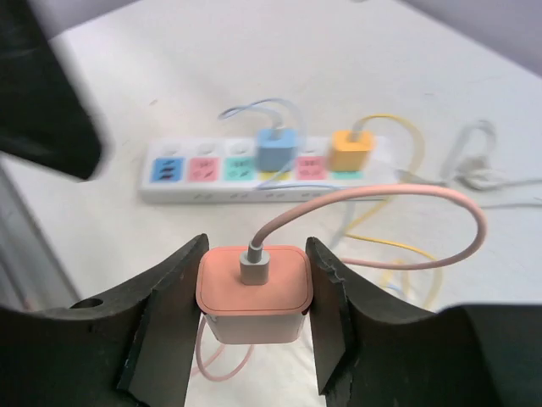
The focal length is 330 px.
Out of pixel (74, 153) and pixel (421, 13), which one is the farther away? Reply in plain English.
Pixel (421, 13) is the more distant one.
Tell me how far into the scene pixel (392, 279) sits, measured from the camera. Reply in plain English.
That's 35.7 cm.
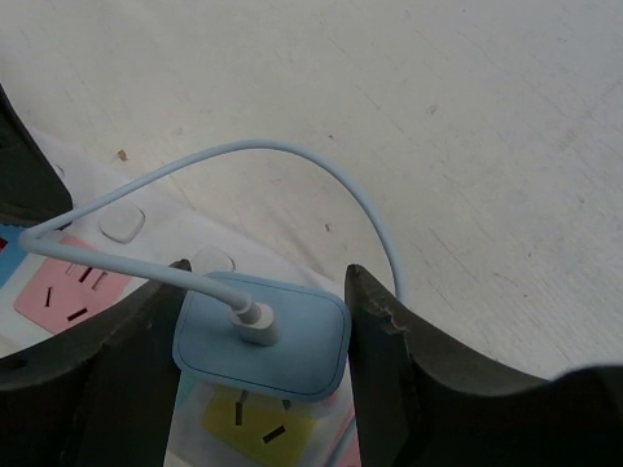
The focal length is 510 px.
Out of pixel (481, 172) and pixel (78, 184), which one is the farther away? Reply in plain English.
Pixel (481, 172) is the more distant one.
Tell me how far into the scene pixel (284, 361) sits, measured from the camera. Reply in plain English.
That's 11.2 cm.
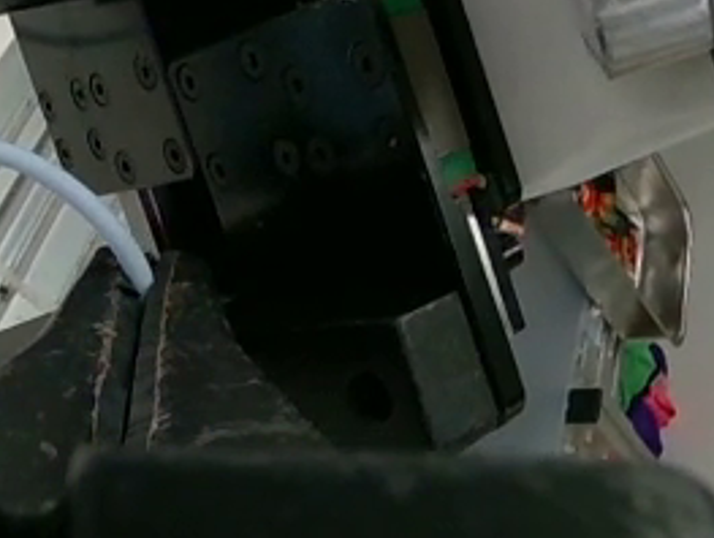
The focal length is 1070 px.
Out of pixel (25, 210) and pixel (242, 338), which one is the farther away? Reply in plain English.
Pixel (25, 210) is the more distant one.
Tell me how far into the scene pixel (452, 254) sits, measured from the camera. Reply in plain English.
That's 14.3 cm.
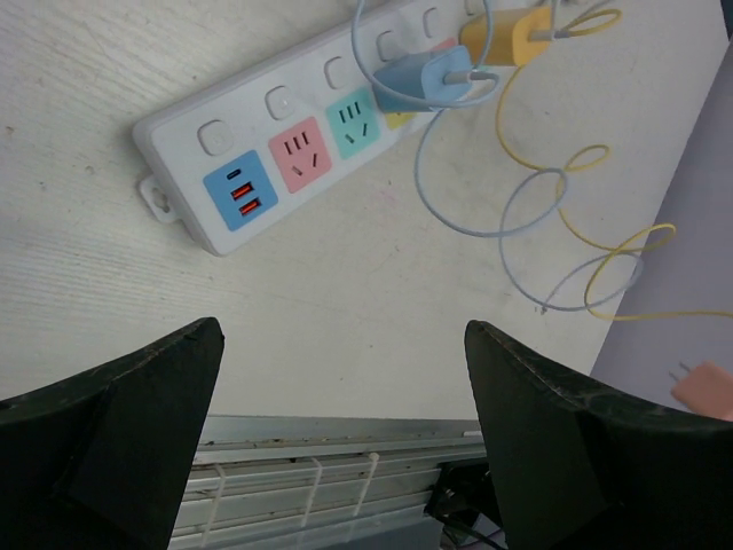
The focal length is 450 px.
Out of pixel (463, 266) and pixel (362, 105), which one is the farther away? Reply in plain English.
Pixel (463, 266) is the more distant one.
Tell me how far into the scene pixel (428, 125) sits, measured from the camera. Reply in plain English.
That's 35.2 cm.
